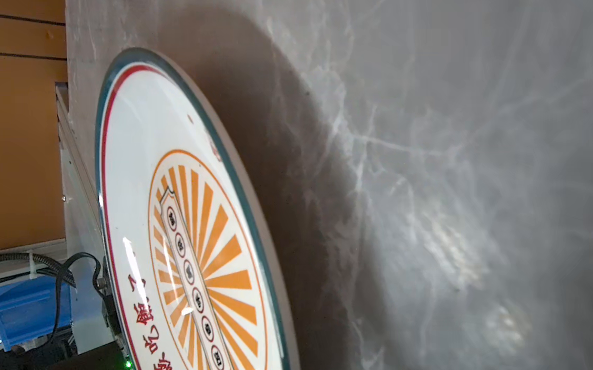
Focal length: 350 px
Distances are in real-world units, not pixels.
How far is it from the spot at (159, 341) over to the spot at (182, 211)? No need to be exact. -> About 10 cm.
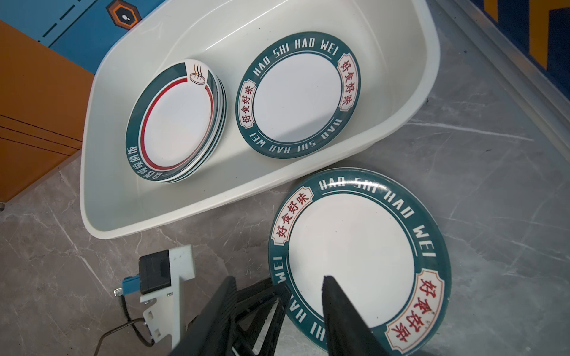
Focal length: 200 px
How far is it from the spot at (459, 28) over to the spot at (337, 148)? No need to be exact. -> About 25 cm.
